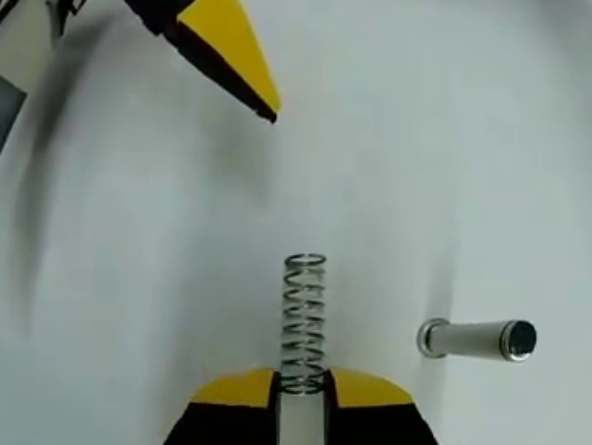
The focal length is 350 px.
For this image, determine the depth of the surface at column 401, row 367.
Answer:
The surface at column 401, row 367 has a depth from the camera of 4.8 inches.
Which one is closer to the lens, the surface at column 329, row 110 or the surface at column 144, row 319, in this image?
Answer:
Of the two, the surface at column 329, row 110 and the surface at column 144, row 319, the one nearest the camera is the surface at column 144, row 319.
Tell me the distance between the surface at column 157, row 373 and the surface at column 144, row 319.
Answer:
From the surface at column 157, row 373 to the surface at column 144, row 319 it is 0.9 inches.
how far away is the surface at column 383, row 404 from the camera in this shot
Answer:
The distance from the camera to the surface at column 383, row 404 is 3.2 inches.
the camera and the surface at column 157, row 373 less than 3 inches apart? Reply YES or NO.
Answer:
NO.
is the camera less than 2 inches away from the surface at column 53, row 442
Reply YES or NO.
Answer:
NO.
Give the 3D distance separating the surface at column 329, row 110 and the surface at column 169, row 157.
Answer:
The segment joining the surface at column 329, row 110 and the surface at column 169, row 157 has a length of 3.0 inches.
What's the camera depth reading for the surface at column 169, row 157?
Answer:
The surface at column 169, row 157 has a depth from the camera of 5.7 inches.
